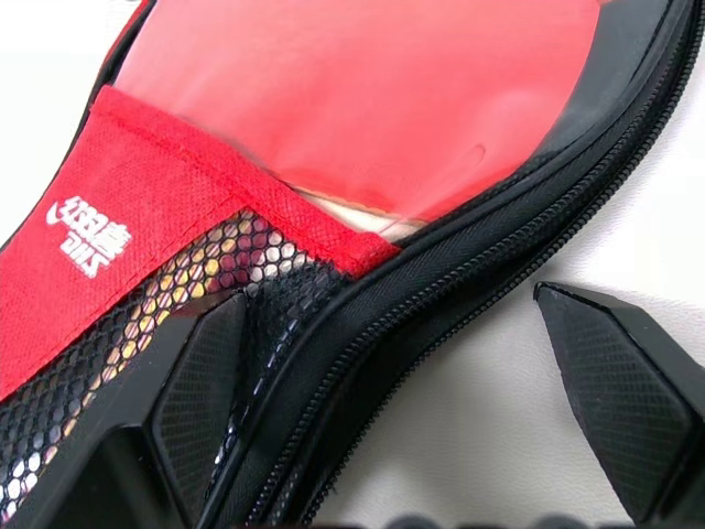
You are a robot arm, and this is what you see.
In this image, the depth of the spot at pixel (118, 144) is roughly 5.0 inches.
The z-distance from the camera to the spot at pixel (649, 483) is 2.6 inches.
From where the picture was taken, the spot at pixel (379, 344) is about 3.5 inches away.
